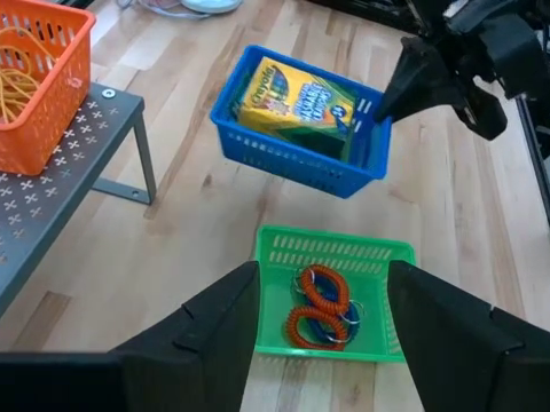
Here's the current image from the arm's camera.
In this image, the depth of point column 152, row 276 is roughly 35.6 cm.
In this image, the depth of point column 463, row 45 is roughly 31.1 cm.
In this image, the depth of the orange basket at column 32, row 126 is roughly 20.9 cm.
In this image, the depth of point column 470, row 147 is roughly 54.6 cm.
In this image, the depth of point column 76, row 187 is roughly 24.1 cm.
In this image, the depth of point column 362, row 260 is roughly 37.1 cm.
